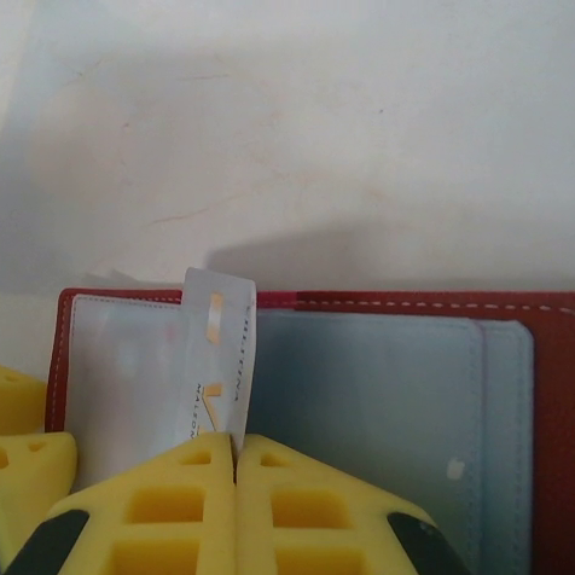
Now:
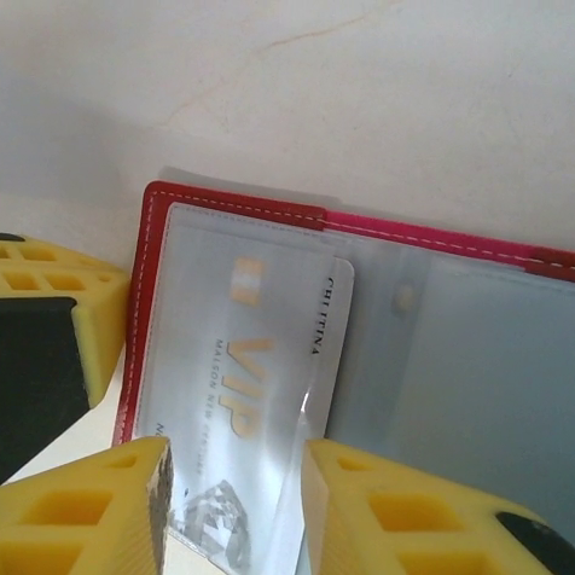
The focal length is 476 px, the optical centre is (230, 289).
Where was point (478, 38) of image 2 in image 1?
[269, 233]
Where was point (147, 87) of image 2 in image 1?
[79, 244]
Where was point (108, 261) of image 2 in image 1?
[42, 382]
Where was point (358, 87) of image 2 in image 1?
[200, 261]
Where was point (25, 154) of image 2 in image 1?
[1, 286]
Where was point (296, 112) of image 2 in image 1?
[164, 276]
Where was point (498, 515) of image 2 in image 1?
on the gripper
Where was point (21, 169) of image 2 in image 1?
out of view
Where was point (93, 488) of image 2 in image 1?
on the gripper
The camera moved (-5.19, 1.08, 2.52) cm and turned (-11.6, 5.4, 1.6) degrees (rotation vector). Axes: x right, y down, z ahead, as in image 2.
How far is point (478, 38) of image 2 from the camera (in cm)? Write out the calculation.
Same point in image 1: (269, 233)
Lens distortion: small
Without the rotation = (269, 233) rotated by (11.6, -5.4, -1.6) degrees = (222, 131)
Shift in x = 222 − 478 = -256 px
Pixels from centre = 222 − 230 = -8 px
Depth = (focal length × move right − pixels from centre × move ahead) / shift = (476 × (-5.19) − (-8) × 2.52) / (-256) = (-2470.44 − (-20.16)) / (-256) = -2450.28 / (-256) = 9.6 cm
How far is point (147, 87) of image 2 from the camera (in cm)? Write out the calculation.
Same point in image 1: (79, 244)
Lens distortion: small
Without the rotation = (79, 244) rotated by (11.6, -5.4, -1.6) degrees = (18, 145)
Shift in x = 18 − 147 = -129 px
Pixels from centre = 18 − 230 = -212 px
Depth = (focal length × move right − pixels from centre × move ahead) / shift = (476 × (-5.19) − (-212) × 2.52) / (-129) = (-2470.44 − (-534.24)) / (-129) = -1936.2 / (-129) = 15.0 cm
